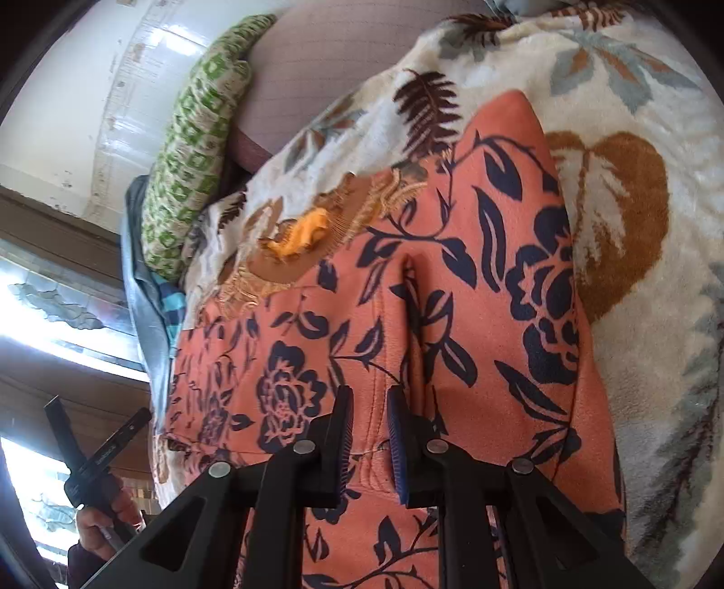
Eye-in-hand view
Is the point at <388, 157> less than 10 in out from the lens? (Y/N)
Y.
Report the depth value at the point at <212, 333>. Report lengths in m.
About 0.286 m.
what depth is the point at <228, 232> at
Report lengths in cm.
About 41.0 cm.
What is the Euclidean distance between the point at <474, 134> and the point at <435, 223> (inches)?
About 2.1 in.
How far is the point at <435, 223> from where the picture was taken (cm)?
About 13.7 cm.
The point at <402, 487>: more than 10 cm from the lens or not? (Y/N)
N.
